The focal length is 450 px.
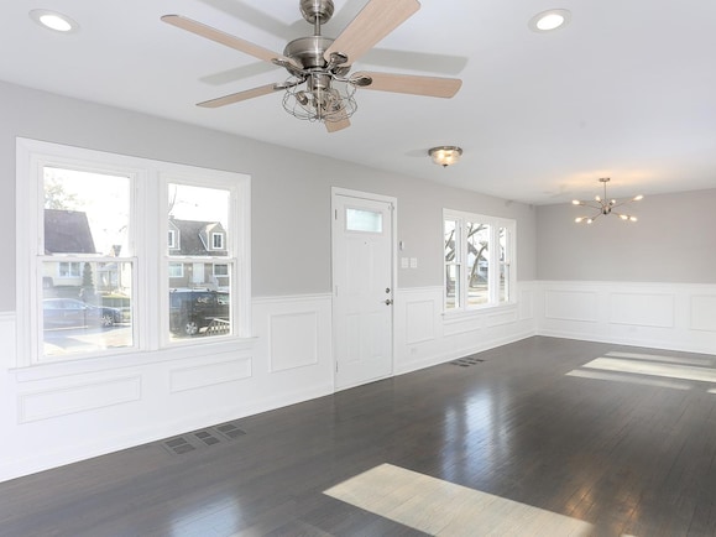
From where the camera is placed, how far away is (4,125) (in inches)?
113

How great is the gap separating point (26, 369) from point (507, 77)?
366 centimetres

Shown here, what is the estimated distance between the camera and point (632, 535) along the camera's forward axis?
2.30 metres

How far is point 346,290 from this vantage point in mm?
5077

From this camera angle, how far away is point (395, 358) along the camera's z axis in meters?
5.67

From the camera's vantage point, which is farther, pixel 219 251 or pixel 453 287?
pixel 453 287

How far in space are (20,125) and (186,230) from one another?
1312 mm

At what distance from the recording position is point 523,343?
7.80 metres

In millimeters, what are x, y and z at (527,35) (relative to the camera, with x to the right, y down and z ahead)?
(874, -1202, 2303)

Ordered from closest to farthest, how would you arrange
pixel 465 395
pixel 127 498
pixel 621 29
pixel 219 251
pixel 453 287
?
pixel 621 29 < pixel 127 498 < pixel 219 251 < pixel 465 395 < pixel 453 287

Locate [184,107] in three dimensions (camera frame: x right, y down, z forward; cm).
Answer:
(-130, -121, 334)

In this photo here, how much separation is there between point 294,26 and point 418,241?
4.06 meters

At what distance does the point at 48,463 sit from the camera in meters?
3.01

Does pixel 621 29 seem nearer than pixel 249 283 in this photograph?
Yes

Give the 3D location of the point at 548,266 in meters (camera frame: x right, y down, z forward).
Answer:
(3.66, -0.04, 8.59)

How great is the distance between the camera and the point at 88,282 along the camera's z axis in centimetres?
328

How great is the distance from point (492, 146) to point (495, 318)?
389cm

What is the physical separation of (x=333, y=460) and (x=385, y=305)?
261cm

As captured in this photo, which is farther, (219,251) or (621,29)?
(219,251)

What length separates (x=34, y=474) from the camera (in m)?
2.92

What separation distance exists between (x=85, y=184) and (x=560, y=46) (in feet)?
10.7

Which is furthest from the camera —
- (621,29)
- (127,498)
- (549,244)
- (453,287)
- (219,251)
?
(549,244)

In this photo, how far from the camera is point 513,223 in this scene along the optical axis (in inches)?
317
